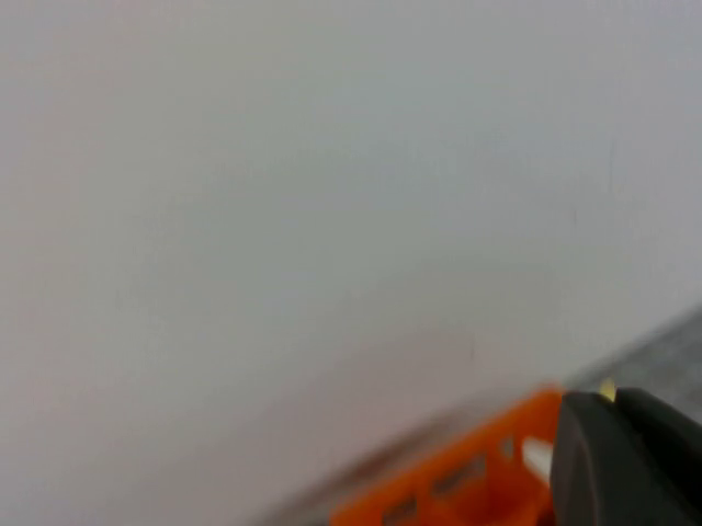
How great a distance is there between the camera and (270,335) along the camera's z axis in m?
0.468

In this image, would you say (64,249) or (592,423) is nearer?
(592,423)

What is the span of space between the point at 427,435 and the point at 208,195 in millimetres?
320

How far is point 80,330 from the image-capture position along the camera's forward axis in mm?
401

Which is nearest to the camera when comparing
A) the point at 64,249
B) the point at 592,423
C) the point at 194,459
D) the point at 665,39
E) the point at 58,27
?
the point at 592,423

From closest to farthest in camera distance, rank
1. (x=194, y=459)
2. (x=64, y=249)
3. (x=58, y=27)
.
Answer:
(x=58, y=27)
(x=64, y=249)
(x=194, y=459)

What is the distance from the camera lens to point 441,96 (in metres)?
0.449

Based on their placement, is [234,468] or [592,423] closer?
[592,423]

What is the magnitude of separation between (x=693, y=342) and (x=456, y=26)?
1.514ft

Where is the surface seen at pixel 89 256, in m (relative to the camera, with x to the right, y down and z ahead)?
(-0.148, -0.009, 0.384)

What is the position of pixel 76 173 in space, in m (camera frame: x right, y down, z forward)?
(-0.146, -0.053, 0.361)

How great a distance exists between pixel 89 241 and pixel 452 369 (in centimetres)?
32.5

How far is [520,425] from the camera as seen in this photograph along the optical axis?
0.518 m

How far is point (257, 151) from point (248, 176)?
0.65 inches

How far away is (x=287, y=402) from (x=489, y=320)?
0.618ft

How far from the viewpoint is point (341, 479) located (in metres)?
0.574

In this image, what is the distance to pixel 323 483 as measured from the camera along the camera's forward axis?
565 mm

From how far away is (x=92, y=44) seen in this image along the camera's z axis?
0.339 metres

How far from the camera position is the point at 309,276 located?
461 mm

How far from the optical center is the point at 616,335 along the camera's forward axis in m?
0.664

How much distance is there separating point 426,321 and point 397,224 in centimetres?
9.7

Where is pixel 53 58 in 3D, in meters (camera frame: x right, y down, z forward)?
(-0.146, -0.107, 0.333)

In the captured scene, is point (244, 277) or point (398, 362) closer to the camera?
point (244, 277)
